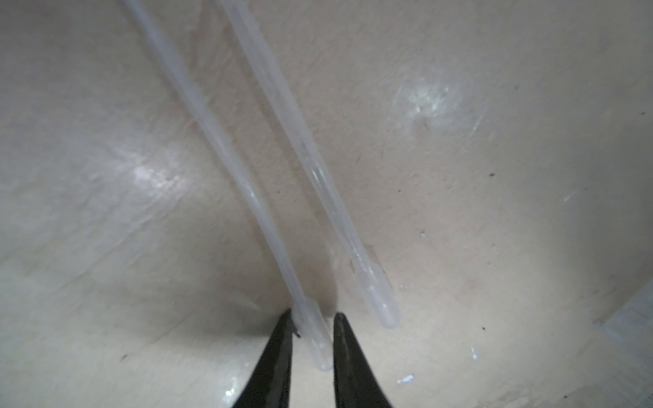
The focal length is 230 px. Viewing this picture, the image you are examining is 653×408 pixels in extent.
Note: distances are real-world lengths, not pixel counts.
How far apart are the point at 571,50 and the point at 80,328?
0.622 ft

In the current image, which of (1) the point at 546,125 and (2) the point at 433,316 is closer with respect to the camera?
(1) the point at 546,125

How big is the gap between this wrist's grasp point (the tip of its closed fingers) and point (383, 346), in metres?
0.051

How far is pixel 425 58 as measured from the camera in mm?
69

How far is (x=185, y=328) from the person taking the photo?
84 mm

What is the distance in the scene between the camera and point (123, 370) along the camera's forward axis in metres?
0.084

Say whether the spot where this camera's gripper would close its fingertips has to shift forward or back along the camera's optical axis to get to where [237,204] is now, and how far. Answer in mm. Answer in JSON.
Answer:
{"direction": "back", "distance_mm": 23}

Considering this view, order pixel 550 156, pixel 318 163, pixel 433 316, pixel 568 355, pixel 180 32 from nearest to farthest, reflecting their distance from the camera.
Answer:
pixel 180 32, pixel 318 163, pixel 550 156, pixel 433 316, pixel 568 355

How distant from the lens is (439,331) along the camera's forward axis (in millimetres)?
128

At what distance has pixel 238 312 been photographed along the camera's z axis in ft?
0.287

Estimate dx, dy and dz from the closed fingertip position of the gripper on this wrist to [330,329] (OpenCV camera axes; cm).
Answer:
(0.9, 0.6, 1.0)

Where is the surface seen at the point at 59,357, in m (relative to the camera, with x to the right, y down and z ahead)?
(-0.084, 0.050, 0.075)

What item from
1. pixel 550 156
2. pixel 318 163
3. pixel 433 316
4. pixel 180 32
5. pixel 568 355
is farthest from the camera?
pixel 568 355

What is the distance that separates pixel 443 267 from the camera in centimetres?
10.8

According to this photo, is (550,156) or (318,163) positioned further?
(550,156)

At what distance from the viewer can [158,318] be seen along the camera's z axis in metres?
0.080

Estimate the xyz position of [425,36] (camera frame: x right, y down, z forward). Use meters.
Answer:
(0.033, -0.044, 0.067)

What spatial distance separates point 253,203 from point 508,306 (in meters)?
0.162

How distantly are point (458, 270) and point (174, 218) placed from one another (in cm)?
12.4

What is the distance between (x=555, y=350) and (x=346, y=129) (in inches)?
9.75

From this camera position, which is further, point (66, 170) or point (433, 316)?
point (433, 316)

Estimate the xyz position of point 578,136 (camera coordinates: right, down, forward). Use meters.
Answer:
(0.115, -0.024, 0.098)

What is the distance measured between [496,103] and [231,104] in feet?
0.296

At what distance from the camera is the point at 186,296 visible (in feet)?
0.259

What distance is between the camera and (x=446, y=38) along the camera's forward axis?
0.226 feet

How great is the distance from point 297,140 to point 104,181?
5.2cm

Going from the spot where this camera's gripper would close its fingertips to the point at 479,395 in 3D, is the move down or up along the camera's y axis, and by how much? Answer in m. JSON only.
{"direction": "down", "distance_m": 0.090}
